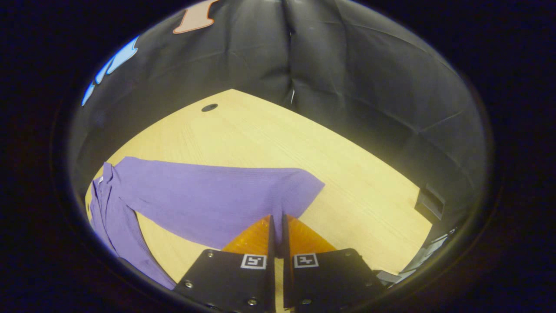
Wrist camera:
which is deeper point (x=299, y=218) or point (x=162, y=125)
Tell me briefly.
Of point (x=299, y=218) and point (x=162, y=125), the more distant from the viewpoint is point (x=162, y=125).
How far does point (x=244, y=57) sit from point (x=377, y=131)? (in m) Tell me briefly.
The 3D distance between point (x=377, y=131) and point (x=244, y=57) comes to 0.586 metres.
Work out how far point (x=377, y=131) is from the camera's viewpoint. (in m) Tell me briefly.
From the viewpoint of this photo, point (x=377, y=131) is 0.390 metres away.
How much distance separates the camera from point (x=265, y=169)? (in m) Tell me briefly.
From the viewpoint of this photo, point (x=265, y=169) is 0.194 metres away.
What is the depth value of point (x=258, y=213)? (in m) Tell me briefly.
Relative to the camera, point (x=258, y=213) sits at a depth of 0.151 metres.
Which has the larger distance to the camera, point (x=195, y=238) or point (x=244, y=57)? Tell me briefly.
Of the pair point (x=195, y=238) and point (x=244, y=57), the one farther out is point (x=244, y=57).
